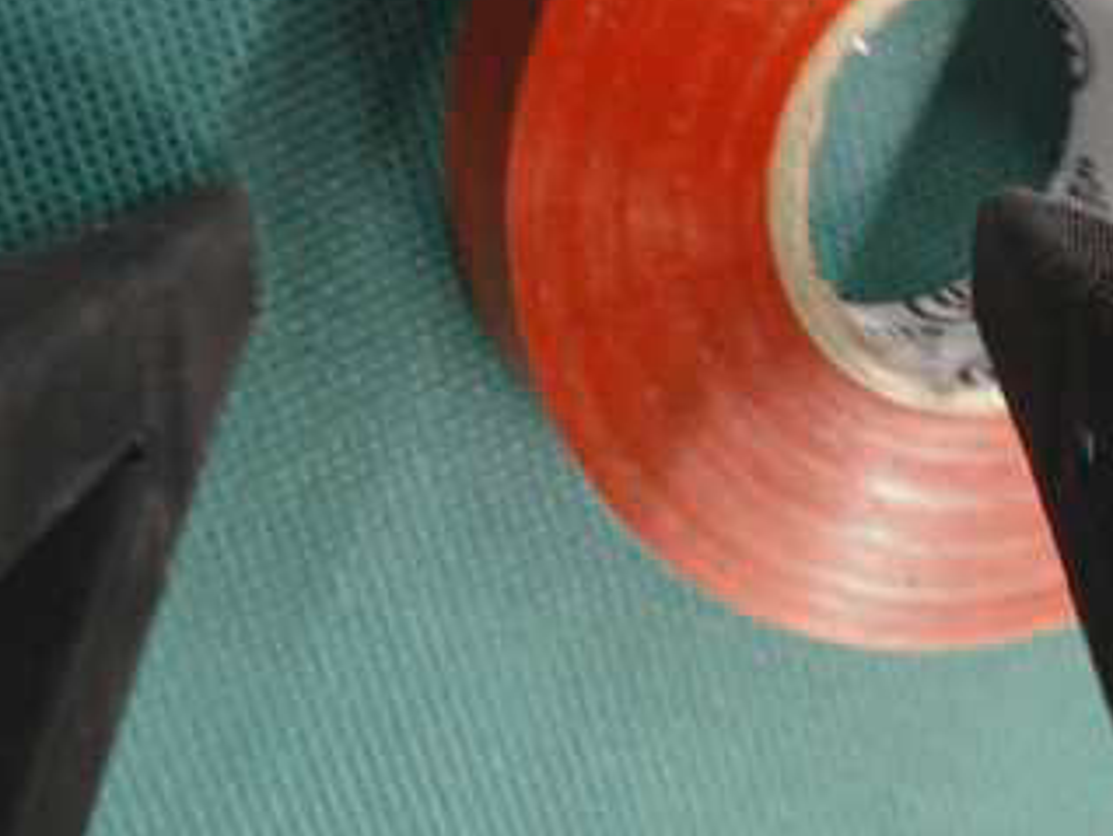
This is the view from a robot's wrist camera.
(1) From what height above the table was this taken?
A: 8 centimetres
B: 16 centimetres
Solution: B
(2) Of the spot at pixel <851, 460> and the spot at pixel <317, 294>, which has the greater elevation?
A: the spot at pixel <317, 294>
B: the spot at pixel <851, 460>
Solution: B
